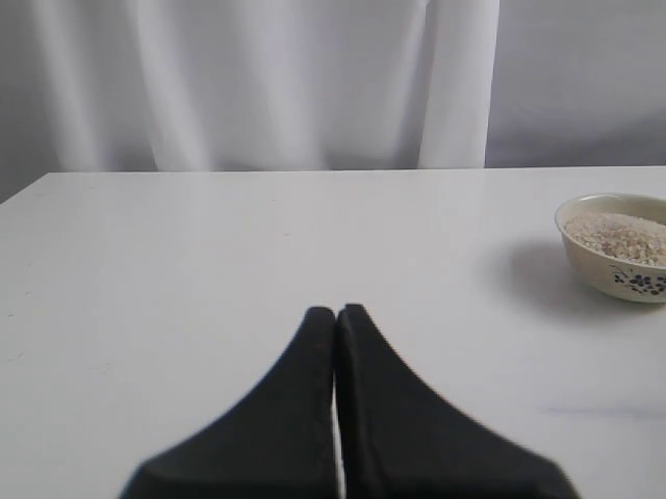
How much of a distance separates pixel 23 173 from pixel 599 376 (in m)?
0.746

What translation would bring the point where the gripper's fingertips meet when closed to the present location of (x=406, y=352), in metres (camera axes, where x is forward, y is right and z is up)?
(0.247, 0.052, -0.059)

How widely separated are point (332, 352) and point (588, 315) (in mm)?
360

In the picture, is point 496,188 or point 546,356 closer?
point 546,356

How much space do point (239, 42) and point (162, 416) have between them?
0.468m

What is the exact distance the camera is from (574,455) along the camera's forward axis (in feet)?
0.923

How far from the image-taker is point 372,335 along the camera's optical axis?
0.101 m

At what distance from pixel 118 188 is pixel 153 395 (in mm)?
382

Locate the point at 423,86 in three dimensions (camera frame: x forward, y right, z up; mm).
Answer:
(664, 119, 181)

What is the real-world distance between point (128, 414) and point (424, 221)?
34.0cm

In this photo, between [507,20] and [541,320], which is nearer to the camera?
[541,320]

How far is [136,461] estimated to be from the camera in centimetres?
30.0

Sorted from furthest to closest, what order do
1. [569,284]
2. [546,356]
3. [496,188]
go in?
[496,188]
[569,284]
[546,356]

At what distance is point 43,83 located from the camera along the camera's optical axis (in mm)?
652

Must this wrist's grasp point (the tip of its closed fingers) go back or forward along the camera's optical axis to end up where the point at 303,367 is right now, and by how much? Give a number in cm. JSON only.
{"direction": "back", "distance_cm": 3.3}

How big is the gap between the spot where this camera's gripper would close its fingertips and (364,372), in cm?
3.5

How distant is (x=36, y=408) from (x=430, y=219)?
15.20 inches

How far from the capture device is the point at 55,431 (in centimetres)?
30.1

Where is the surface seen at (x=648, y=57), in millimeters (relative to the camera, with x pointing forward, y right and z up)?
(658, 404, 215)

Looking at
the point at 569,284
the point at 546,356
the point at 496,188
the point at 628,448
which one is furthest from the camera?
the point at 496,188

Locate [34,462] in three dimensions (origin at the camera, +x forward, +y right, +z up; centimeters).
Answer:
(28.3, -16.2, -12.9)

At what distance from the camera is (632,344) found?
1.189 feet

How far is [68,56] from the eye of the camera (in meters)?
0.639

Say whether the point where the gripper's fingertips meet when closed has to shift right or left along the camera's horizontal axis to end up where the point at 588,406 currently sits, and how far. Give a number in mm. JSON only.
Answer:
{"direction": "right", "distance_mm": 154}

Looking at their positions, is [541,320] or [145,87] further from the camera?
[145,87]

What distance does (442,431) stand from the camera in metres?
0.067

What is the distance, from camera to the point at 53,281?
1.494 ft
